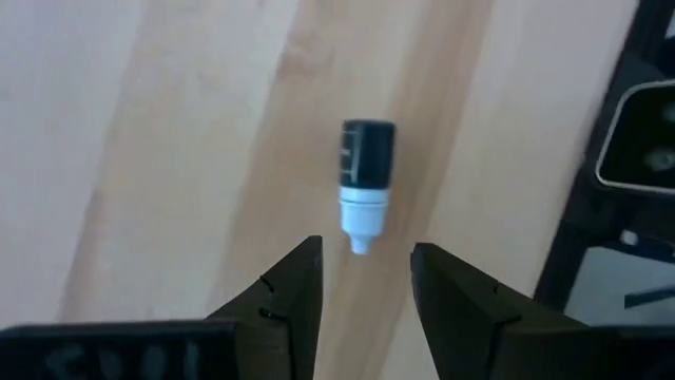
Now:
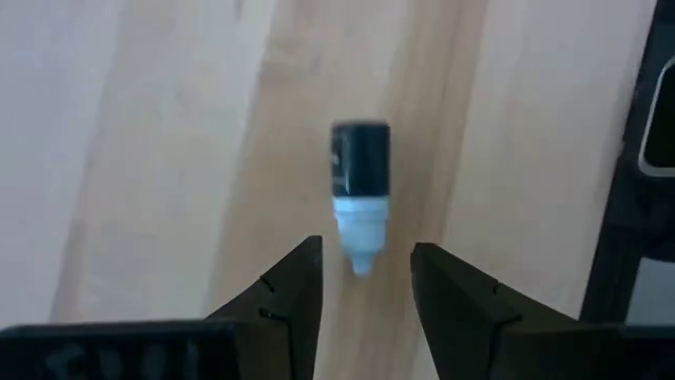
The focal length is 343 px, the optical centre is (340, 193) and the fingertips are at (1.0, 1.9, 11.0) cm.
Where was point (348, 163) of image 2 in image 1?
[357, 158]
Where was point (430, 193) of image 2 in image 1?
[423, 186]
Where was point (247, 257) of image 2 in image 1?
[256, 237]
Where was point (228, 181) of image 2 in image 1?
[243, 165]
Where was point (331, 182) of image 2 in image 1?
[339, 171]
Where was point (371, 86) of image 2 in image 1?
[380, 85]
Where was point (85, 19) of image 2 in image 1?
out of view
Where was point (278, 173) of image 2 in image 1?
[290, 160]
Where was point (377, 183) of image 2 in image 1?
[380, 176]
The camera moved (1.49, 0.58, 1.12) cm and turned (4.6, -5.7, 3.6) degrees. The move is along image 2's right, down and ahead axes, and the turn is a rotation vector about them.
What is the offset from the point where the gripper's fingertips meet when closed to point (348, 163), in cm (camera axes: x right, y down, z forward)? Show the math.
Same point in image 1: (357, 158)
Lens distortion: small
Corrected for the turn = (357, 158) rotated by (-4.6, 5.7, -3.6) degrees = (390, 183)
Parallax in x = 390 − 348 = 42 px
Pixels from centre = 390 − 340 = 50 px
Depth = (focal length × move right − pixels from centre × move ahead) / parallax = (343 × 1.49 − 50 × 1.12) / 42 = (511.07 − 56) / 42 = 455.07 / 42 = 10.8 cm
Right of the camera = (x − centre x) × depth / focal length = (348 − 340) × 10.8 / 343 = 0.3 cm
Down from the camera = (y − centre y) × depth / focal length = (163 − 193) × 10.8 / 343 = -0.9 cm
Offset = (right, down, depth) − fingertips = (0.3, -0.9, 10.8) − (1.0, 1.9, 11.0) = (-0.7, -2.8, -0.2) cm
If I closed now, would that point be between the fingertips? no
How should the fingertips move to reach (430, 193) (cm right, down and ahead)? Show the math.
Same point in image 1: (423, 186)
Lens distortion: small
Corrected for the turn = (423, 186) rotated by (-4.6, 5.7, -3.6) degrees = (460, 207)
Parallax in x = 460 − 430 = 30 px
Pixels from centre = 460 − 340 = 120 px
Depth = (focal length × move right − pixels from centre × move ahead) / parallax = (343 × 1.49 − 120 × 1.12) / 30 = (511.07 − 134.4) / 30 = 376.67 / 30 = 12.6 cm
Right of the camera = (x − centre x) × depth / focal length = (430 − 340) × 12.6 / 343 = 3.3 cm
Down from the camera = (y − centre y) × depth / focal length = (193 − 193) × 12.6 / 343 = 0.0 cm
Offset = (right, down, depth) − fingertips = (3.3, 0.0, 12.6) − (1.0, 1.9, 11.0) = (2.3, -1.9, 1.6) cm
If I closed now, would that point be between the fingertips? no
